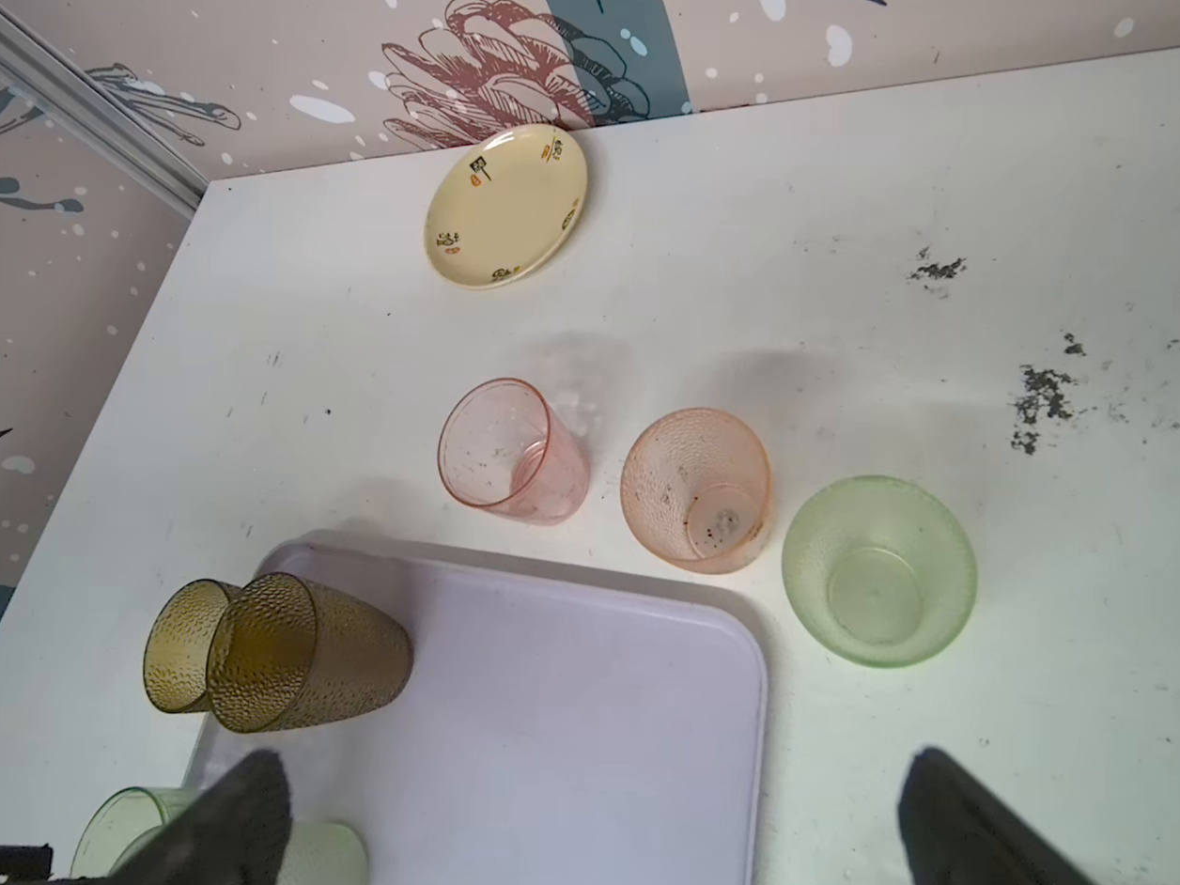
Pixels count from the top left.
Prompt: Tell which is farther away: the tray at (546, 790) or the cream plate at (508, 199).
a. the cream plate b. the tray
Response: a.

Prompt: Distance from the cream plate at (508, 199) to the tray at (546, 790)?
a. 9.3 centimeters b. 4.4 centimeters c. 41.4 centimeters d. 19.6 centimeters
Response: c.

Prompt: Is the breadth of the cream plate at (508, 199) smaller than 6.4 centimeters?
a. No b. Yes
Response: a.

